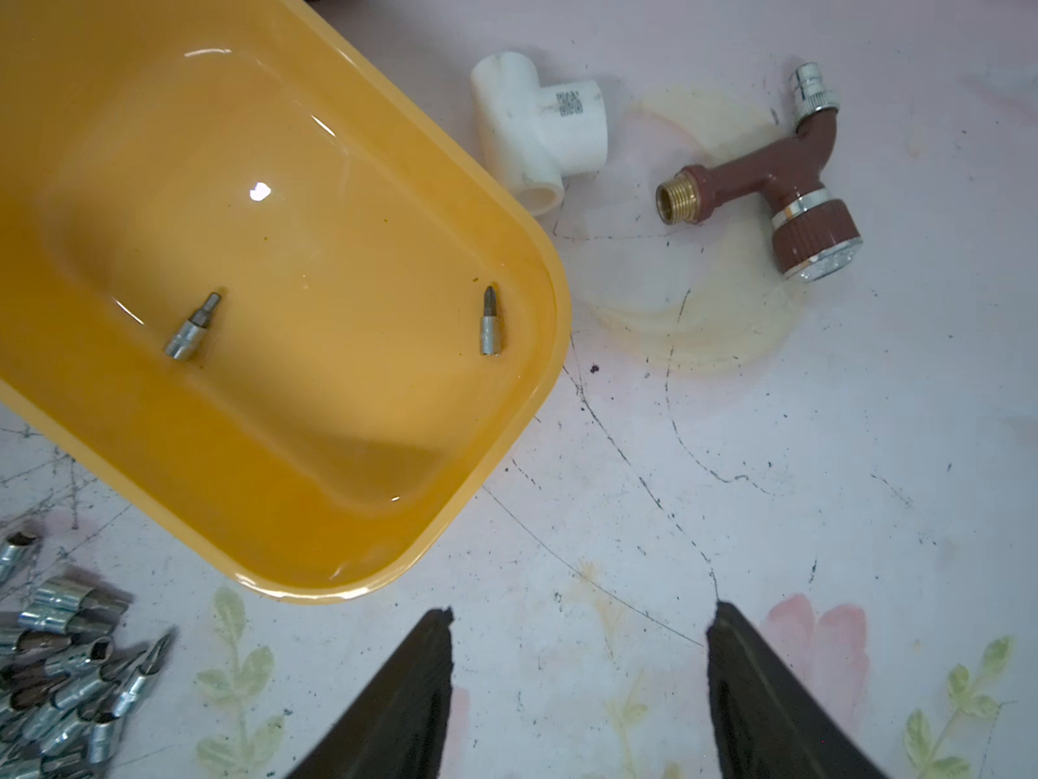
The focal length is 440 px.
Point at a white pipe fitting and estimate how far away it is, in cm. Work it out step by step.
Position in the image: (540, 125)
Edges: (480, 139), (606, 121)
Size in pixels = sqrt((606 - 480)^2 + (139 - 121)^2) = 127 px
True size: about 5.9 cm
Depth = focal length * true size / size in pixels = 440 * 5.9 / 127 = 20.4 cm
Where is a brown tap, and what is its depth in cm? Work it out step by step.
Position in the image: (817, 241)
Edges: (749, 154), (844, 265)
Size in pixels = sqrt((844 - 749)^2 + (265 - 154)^2) = 146 px
True size: about 7.2 cm
Depth = focal length * true size / size in pixels = 440 * 7.2 / 146 = 21.7 cm
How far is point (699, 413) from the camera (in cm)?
24.5
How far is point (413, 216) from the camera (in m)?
0.224
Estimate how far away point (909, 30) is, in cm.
26.3
